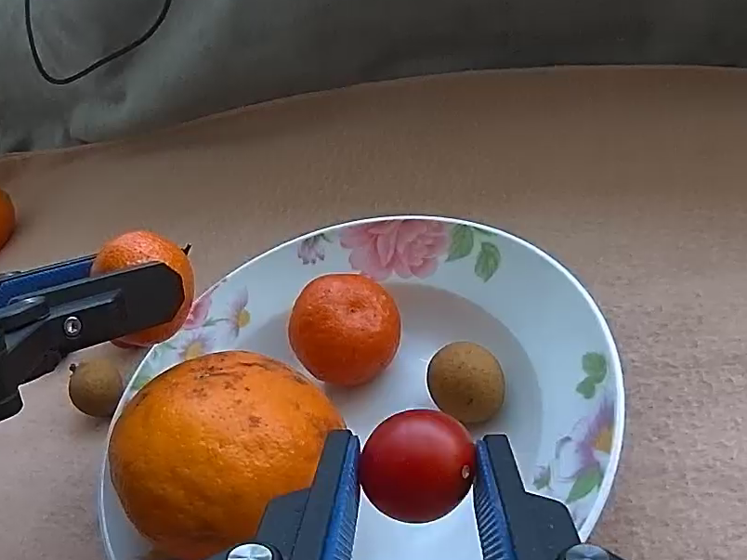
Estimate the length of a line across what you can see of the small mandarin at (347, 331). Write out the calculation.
Real size ≈ 4.1 cm
Endpoints: (304, 287), (385, 369)
Size in the image = √((385 − 304)² + (369 − 287)²) = 115 px
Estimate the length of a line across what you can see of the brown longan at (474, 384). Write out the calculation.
Real size ≈ 2.6 cm
Endpoints: (426, 384), (505, 384)
Size in the image = 505 − 426 = 79 px
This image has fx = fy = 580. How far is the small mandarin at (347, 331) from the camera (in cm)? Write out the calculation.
Depth = focal length × real size ÷ size in the image = 580 × 4.1 ÷ 115 = 20.7 cm
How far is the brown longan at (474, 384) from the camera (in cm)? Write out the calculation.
Depth = focal length × real size ÷ size in the image = 580 × 2.6 ÷ 79 = 19.1 cm
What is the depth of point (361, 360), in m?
0.199
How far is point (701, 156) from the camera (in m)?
0.255
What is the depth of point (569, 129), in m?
0.292
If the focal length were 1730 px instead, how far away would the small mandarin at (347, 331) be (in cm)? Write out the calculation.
Depth = focal length × real size ÷ size in the image = 1730 × 4.1 ÷ 115 = 61.7 cm
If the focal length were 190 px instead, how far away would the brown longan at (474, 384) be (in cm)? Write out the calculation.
Depth = focal length × real size ÷ size in the image = 190 × 2.6 ÷ 79 = 6.3 cm
